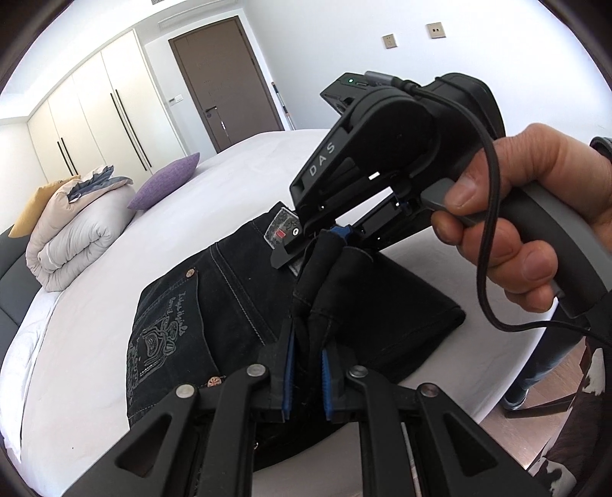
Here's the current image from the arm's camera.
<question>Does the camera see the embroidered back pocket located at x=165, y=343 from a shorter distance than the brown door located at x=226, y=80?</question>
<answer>yes</answer>
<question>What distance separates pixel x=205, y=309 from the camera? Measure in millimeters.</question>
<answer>roughly 218 millimetres</answer>
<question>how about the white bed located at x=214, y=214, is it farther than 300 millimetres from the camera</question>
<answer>yes</answer>
